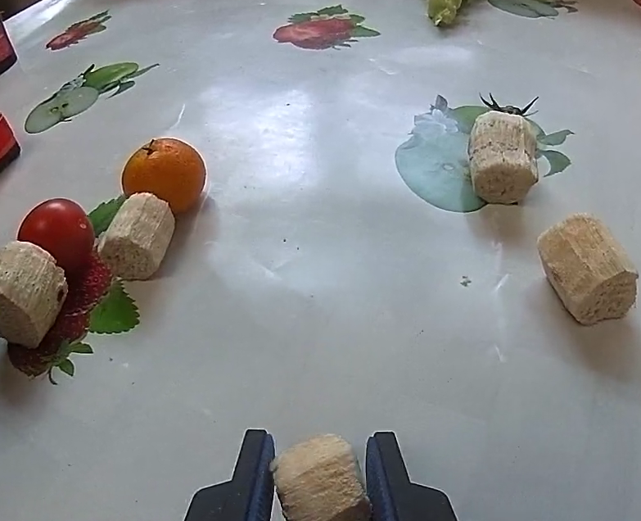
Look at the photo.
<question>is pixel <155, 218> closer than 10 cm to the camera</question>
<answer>No.</answer>
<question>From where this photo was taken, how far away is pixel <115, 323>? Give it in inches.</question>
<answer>Approximately 7 in.</answer>
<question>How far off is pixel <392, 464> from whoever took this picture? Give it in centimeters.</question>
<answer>Approximately 10 cm.</answer>
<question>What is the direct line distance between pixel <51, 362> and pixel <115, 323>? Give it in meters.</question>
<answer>Approximately 0.03 m.</answer>
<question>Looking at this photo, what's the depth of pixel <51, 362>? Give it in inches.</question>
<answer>Approximately 7 in.</answer>
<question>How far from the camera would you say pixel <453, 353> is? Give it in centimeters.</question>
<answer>Approximately 16 cm.</answer>
